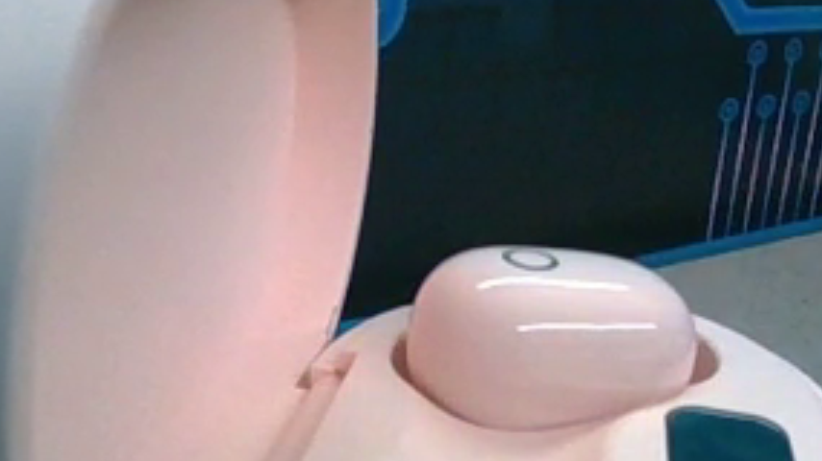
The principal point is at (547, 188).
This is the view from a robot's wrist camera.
[request] With the camera at the origin and axes x right, y down, z forward, what are the coordinates of the lid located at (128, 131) in meters?
[reply] [-0.025, -0.003, 0.067]
[request] In the camera's frame, with x right, y down, z forward, what is the (x, y, z) position of the pinkish earbud in meters?
[reply] [-0.002, 0.010, 0.080]
